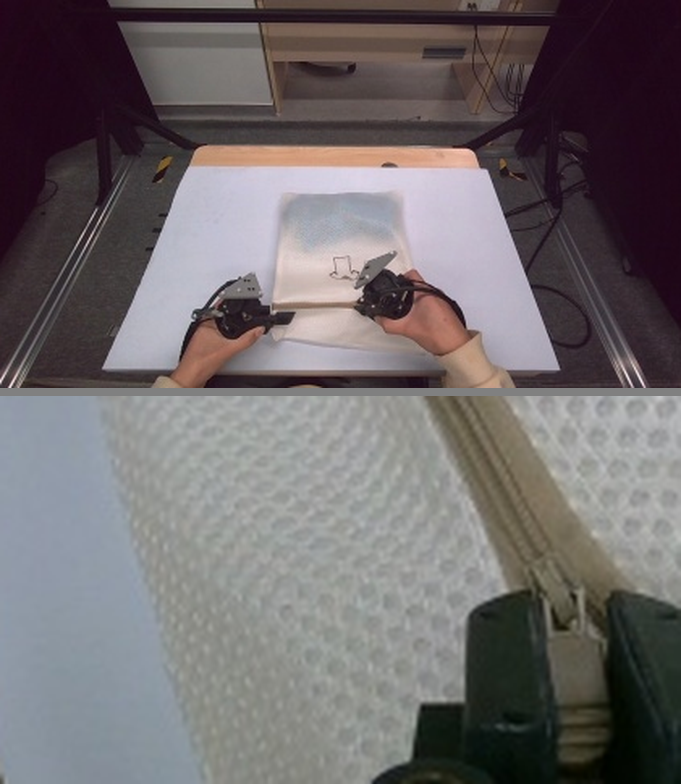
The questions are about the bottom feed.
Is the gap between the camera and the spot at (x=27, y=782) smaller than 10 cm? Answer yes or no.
No

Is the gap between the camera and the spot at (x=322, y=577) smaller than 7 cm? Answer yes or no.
No

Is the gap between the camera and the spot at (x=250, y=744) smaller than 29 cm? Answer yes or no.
Yes

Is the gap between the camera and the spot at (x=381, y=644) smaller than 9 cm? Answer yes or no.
No

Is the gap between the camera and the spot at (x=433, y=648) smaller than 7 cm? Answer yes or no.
No

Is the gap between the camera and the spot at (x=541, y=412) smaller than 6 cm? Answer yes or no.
No

